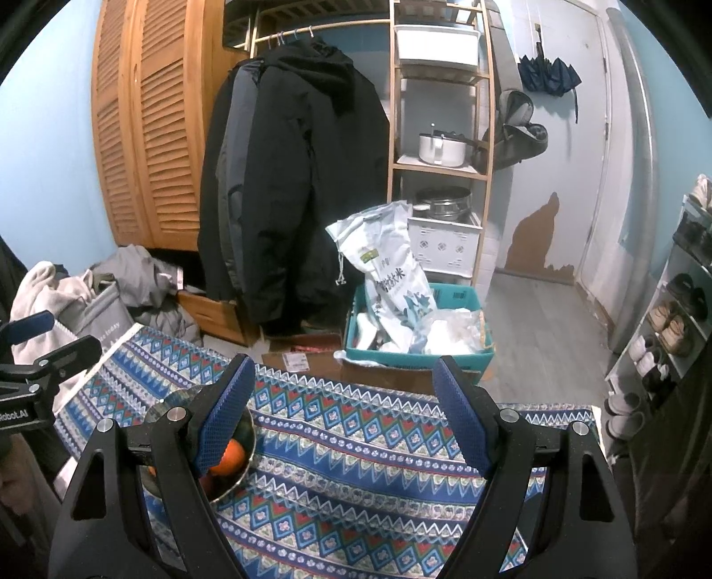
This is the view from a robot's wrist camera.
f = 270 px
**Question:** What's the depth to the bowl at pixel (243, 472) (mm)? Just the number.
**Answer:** 323

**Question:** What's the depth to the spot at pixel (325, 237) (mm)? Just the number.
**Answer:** 676

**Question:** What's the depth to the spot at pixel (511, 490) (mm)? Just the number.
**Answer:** 43

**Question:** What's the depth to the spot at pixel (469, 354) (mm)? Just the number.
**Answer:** 562

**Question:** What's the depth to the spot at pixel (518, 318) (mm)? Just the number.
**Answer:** 1189

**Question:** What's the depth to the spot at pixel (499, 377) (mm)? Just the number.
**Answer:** 909

